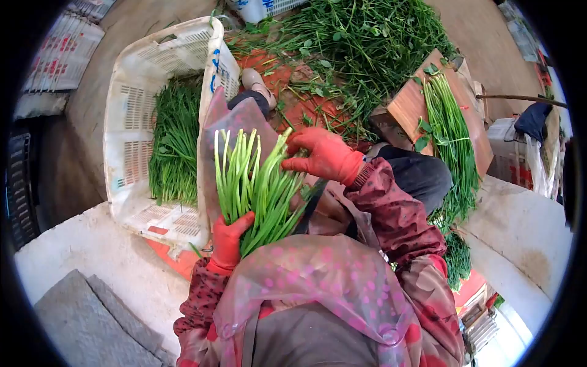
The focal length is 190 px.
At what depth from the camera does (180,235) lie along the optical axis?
1.662 ft

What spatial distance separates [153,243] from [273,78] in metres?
1.063

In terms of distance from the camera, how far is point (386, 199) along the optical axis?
266 mm

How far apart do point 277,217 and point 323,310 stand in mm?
181

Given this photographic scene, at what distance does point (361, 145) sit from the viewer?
75.9cm

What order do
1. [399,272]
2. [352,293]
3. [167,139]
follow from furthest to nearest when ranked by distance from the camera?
[167,139] → [399,272] → [352,293]

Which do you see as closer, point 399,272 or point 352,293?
point 352,293

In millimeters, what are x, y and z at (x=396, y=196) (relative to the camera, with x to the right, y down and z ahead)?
(165, 19, 264)

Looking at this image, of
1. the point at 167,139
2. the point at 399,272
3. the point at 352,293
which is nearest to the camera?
the point at 352,293

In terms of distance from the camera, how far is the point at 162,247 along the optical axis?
849 millimetres

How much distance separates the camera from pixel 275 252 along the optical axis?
0.922 feet

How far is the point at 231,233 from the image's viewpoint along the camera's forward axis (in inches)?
12.11

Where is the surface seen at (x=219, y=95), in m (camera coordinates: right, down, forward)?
(-0.177, -0.219, 0.398)

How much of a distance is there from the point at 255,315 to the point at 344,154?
0.266 meters

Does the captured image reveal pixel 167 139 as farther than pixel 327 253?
Yes

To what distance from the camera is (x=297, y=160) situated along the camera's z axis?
31.8 centimetres

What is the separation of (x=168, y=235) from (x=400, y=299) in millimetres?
623

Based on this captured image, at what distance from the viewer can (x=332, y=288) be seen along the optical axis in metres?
0.212

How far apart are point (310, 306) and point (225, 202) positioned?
21.8 cm

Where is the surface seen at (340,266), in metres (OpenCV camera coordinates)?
(0.067, 0.112, 0.235)

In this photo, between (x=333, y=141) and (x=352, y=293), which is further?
(x=333, y=141)

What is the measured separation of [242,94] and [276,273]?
22.31 inches

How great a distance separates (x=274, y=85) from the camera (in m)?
0.693
